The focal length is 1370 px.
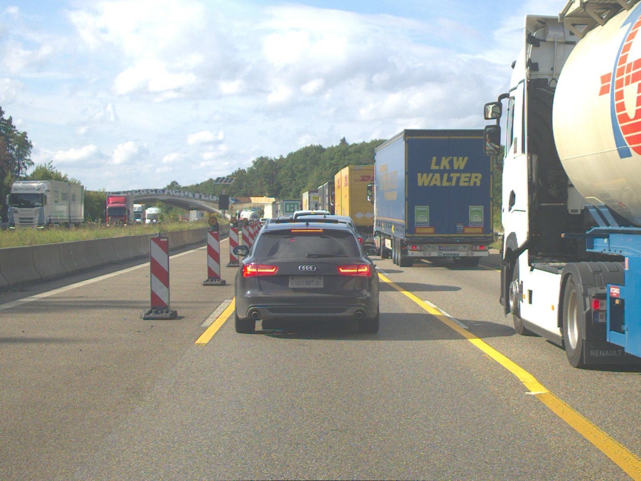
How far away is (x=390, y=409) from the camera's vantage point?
433 inches

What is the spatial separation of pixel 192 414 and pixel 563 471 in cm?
332

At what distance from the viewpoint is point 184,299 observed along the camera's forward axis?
24.7 metres

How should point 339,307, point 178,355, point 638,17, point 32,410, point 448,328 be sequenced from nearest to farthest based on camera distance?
point 32,410 → point 638,17 → point 178,355 → point 339,307 → point 448,328

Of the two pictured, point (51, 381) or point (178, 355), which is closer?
point (51, 381)

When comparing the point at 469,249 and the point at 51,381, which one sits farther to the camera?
the point at 469,249

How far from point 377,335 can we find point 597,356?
4551mm

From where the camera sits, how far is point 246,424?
9.97 metres

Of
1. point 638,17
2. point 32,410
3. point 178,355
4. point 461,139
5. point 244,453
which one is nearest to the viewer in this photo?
point 244,453

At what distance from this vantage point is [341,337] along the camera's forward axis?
1719 cm

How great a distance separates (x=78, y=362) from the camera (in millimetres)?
14253

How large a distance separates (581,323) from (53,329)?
7.52 m

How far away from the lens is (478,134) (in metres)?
39.2

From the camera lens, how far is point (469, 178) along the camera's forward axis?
39.3 meters

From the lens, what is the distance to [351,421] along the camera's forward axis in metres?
10.2

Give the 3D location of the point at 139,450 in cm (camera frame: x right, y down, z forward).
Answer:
(-118, 136, 894)

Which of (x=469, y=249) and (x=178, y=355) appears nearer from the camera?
(x=178, y=355)

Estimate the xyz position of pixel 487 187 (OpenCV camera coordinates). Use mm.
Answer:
(4779, -1500, 39265)

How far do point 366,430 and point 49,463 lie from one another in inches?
95.4

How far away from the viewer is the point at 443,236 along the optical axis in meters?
39.1

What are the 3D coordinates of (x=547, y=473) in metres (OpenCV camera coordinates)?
(1.37, 1.40, 8.28)

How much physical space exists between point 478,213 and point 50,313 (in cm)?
2035

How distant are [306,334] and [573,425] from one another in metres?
7.68
